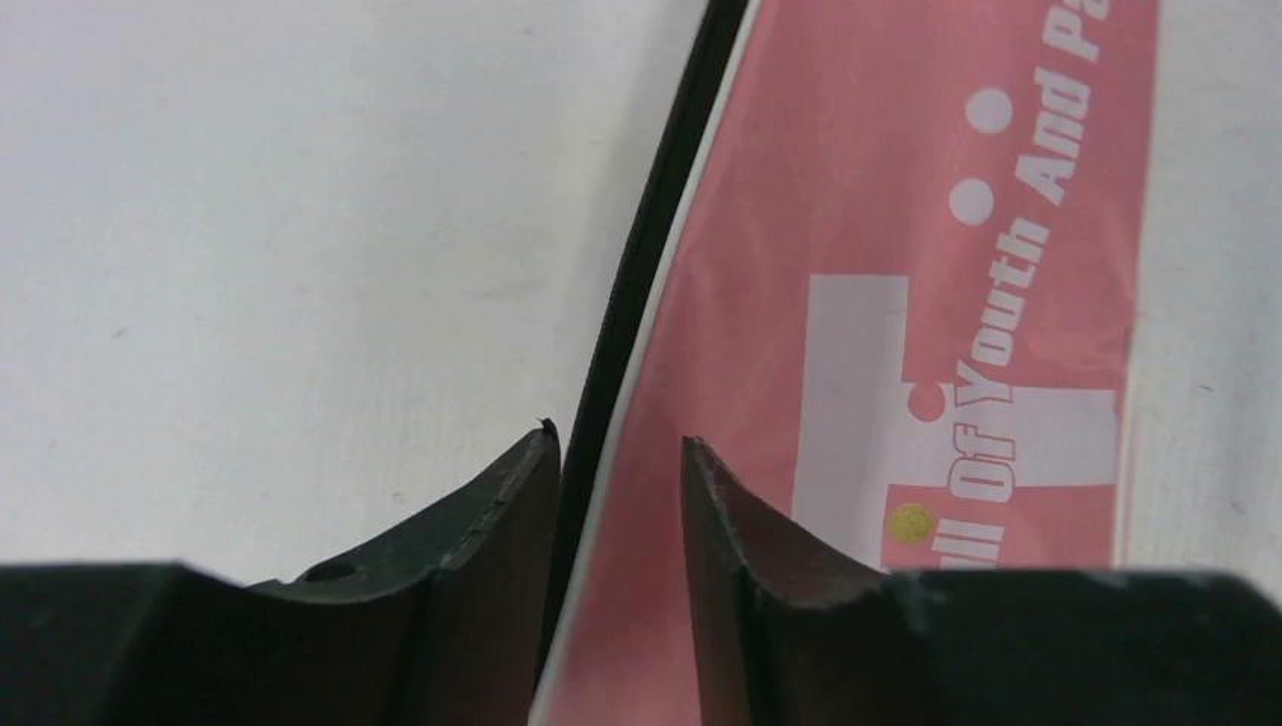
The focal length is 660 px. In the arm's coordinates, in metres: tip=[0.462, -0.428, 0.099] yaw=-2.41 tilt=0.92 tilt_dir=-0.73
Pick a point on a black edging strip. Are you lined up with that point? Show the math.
Black edging strip: pixel (635, 273)
Where the gripper would land, going straight down: (655, 427)
Gap right in the image ≈ -0.007 m
Gap up in the image ≈ 0.052 m
Image right, in the arm's axes = (cos(yaw), sin(yaw)) = (cos(-2.41), sin(-2.41)) = (-0.744, -0.668)
Image up, in the arm's axes = (-sin(yaw), cos(yaw)) = (0.668, -0.744)
Move = gap right × image right + gap up × image up = -0.007 × (-0.744, -0.668) + 0.052 × (0.668, -0.744) = (0.040, -0.034) m
Goal = tip + move = (0.462, -0.428) + (0.040, -0.034) = (0.502, -0.462) m
Length of the move = √(0.040² + (-0.034)²) = 0.052 m
Lined up (within 0.02 m)? 0.052 ≥ 0.02, so no
